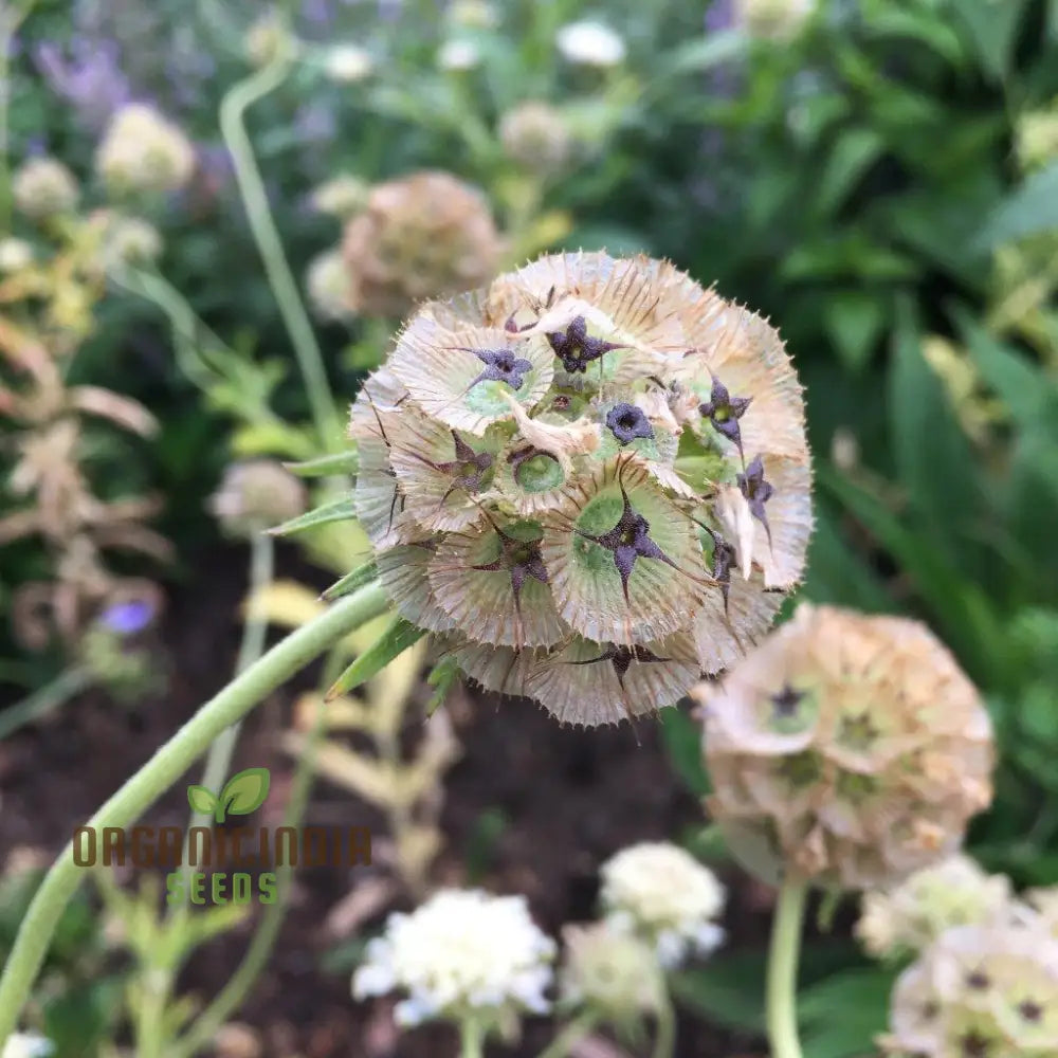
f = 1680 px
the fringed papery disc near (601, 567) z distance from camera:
6.6 inches
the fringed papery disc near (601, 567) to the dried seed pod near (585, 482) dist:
0.4 inches
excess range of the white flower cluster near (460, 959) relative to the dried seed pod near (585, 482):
3.2 inches
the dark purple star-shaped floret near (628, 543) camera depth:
6.5 inches
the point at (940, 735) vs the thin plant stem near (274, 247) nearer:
the point at (940, 735)
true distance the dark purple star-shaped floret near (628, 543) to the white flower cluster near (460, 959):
4.0 inches
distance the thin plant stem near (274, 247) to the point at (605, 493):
8.3 inches
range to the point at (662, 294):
6.9 inches
